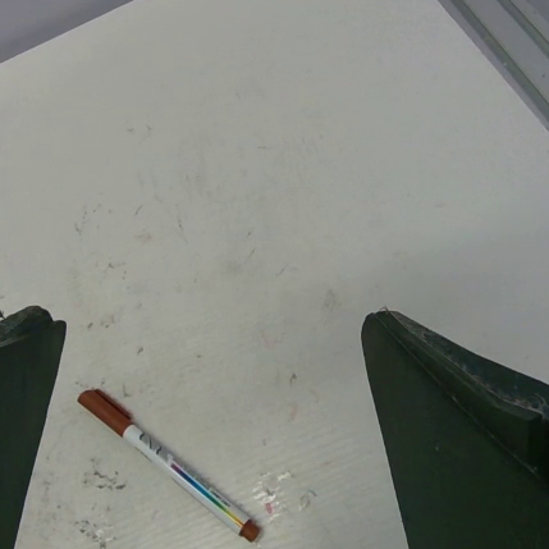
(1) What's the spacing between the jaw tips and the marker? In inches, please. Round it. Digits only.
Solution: 9
